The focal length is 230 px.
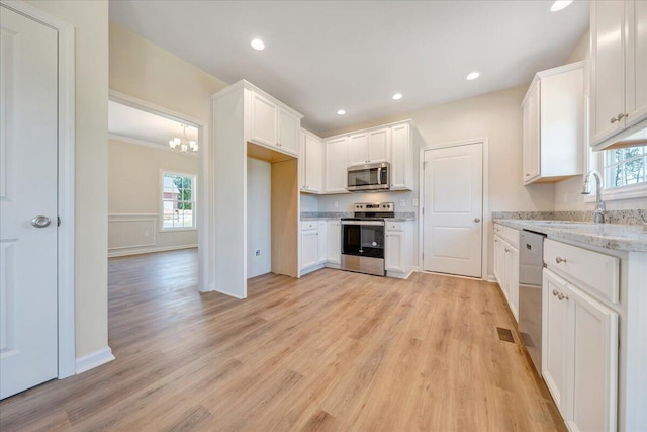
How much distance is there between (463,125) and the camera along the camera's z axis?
11.4 ft

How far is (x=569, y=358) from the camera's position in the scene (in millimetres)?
962

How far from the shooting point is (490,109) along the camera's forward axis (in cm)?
329

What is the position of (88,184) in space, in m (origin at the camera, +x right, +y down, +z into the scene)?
(-1.55, -0.21, 1.50)

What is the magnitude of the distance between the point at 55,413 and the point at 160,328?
0.85 m

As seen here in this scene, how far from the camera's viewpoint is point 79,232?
4.80 feet

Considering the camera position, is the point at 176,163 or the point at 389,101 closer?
the point at 389,101

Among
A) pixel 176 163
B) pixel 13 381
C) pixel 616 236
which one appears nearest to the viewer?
pixel 616 236

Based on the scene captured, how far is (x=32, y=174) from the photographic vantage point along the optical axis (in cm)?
130

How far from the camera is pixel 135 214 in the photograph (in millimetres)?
5535

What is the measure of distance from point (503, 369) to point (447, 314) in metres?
0.80

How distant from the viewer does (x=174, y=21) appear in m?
2.12

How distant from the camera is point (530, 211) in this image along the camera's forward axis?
302 centimetres

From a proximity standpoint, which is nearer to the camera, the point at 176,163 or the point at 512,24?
the point at 512,24

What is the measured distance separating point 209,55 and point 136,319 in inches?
112

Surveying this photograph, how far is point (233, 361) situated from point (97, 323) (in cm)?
94

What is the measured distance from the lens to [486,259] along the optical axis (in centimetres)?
328

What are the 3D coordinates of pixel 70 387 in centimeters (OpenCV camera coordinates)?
(-147, 99, 132)

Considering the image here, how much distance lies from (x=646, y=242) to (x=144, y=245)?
24.0 ft

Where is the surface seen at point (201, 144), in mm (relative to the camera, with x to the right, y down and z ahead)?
(-1539, -907, 2875)

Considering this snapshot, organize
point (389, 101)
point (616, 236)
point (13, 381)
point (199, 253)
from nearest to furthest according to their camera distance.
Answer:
point (616, 236) < point (13, 381) < point (199, 253) < point (389, 101)

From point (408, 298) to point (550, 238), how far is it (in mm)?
1712

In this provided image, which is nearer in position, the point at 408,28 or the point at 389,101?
the point at 408,28
